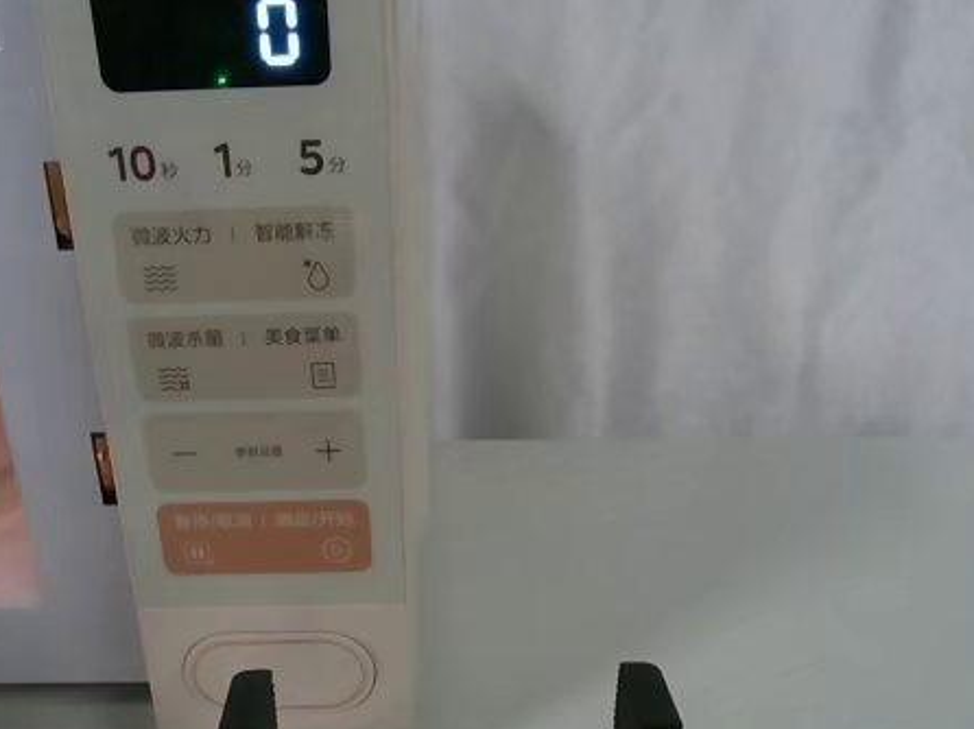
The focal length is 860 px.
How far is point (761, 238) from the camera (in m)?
0.54
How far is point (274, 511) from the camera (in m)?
0.24
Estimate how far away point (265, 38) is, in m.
0.19
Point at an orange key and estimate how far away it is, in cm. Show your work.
Pixel: (265, 535)
Opposite edges: (163, 540), (370, 536)
Size in the image = sqrt((370 - 163)**2 + (540 - 536)**2) = 207 px
True size ~ 5.8 cm
Depth = focal length * true size / size in the image = 860 * 5.8 / 207 = 24.1 cm
